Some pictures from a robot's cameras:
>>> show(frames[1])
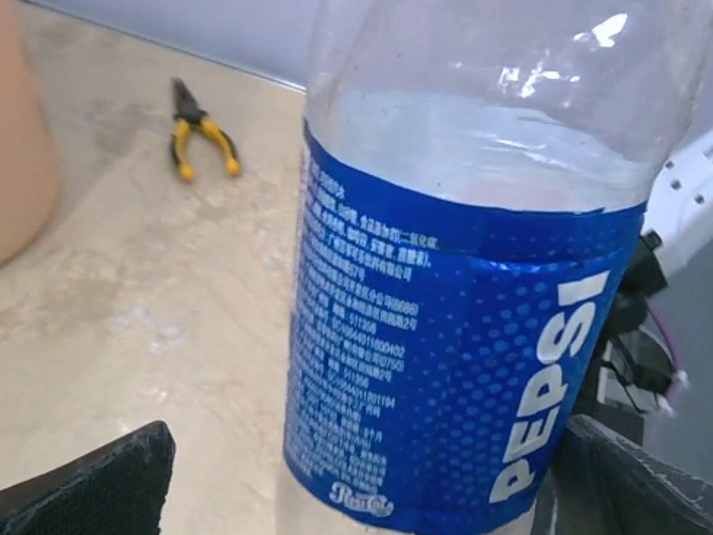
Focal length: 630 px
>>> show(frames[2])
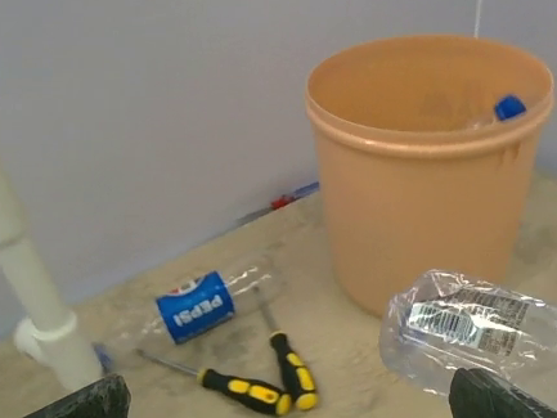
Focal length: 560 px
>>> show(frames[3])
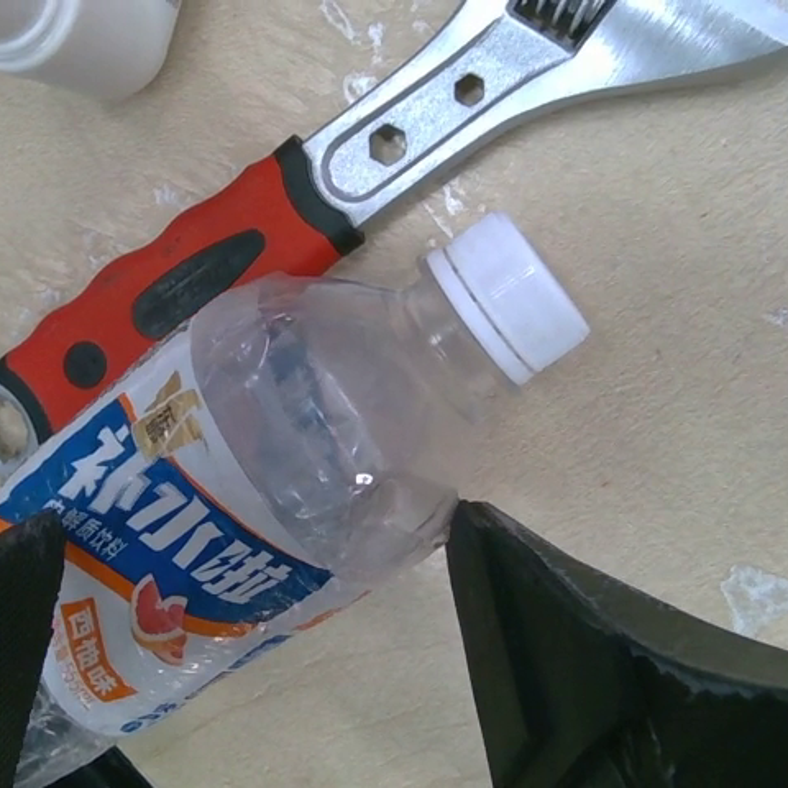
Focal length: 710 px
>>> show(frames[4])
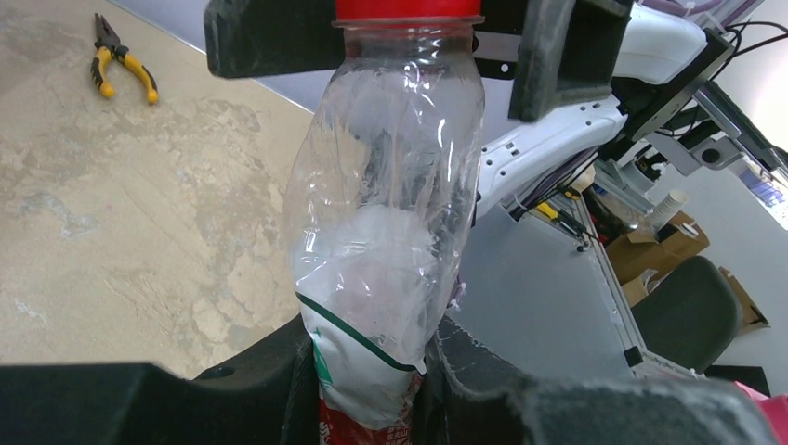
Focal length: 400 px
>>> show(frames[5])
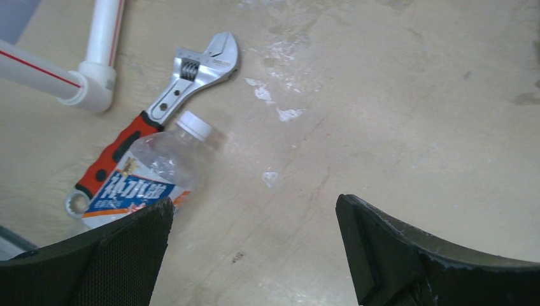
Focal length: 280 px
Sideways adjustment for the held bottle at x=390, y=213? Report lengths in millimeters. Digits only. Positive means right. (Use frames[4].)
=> +5
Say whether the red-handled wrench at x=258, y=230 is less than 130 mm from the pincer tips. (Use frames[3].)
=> Yep
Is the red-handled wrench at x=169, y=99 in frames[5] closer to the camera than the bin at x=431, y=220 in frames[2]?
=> Yep
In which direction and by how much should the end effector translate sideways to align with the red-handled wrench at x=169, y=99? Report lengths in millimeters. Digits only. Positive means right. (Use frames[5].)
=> -104
